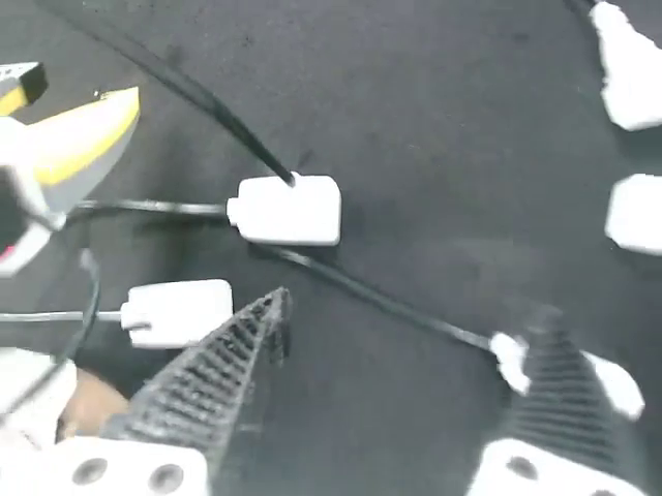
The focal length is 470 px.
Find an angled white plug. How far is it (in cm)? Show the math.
Position in the image: (272, 212)
Opposite edges: (226, 206), (340, 210)
Size in pixels = √((340 − 226)² + (210 − 206)²) = 114 px
Real size ≈ 6.0 cm
Distance = focal length × real size ÷ size in pixels = 470 × 6.0 ÷ 114 = 24.7 cm
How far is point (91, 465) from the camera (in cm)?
7.4
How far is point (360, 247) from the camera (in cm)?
24.4
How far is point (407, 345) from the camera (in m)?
0.234
